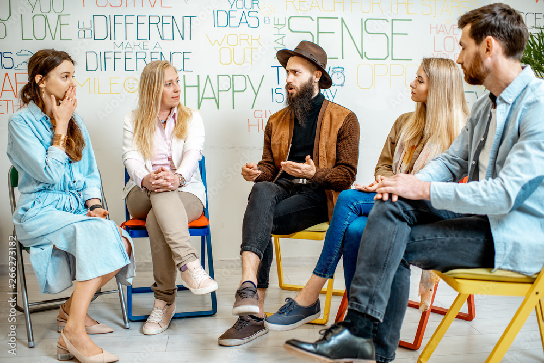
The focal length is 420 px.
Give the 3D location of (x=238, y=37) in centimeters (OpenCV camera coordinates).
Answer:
(-25, -105, 308)

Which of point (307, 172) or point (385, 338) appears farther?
point (307, 172)

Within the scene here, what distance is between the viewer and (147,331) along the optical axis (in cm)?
216

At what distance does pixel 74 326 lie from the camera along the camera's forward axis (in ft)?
6.08

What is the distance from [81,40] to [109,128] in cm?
64

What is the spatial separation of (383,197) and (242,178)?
1.76m

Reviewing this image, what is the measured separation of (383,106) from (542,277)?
80.8 inches

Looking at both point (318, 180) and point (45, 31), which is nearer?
point (318, 180)

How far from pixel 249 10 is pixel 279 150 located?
3.80ft

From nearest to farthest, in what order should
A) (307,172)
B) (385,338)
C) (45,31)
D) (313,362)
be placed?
(385,338), (313,362), (307,172), (45,31)

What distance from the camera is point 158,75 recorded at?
8.13ft

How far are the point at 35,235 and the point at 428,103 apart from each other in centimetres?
207

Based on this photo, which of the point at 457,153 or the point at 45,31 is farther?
the point at 45,31

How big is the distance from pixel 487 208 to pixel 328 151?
3.96 feet

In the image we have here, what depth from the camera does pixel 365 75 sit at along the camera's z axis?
3205mm

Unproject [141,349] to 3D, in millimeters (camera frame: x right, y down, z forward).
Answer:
(-625, 800, 2010)

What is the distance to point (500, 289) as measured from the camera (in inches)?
57.3

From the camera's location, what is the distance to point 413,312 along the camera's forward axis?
2418 millimetres

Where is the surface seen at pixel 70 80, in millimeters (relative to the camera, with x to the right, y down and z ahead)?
(-1063, -532, 2227)

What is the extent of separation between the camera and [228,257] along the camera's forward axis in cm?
325

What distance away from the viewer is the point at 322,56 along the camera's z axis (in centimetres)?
269

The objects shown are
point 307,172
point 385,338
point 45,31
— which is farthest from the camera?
point 45,31

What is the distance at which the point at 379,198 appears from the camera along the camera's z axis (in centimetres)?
159
